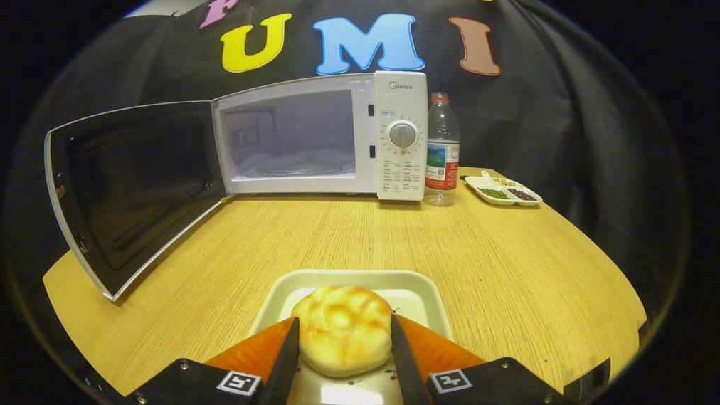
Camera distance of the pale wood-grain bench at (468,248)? 262 mm
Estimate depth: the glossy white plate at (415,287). 198 mm
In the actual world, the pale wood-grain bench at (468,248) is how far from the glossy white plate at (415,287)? 108 mm
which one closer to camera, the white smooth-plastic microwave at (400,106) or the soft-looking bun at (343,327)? The soft-looking bun
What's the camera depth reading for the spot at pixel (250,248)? 270 mm
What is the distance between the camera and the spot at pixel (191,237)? 302 mm
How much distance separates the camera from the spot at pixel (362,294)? 142 mm
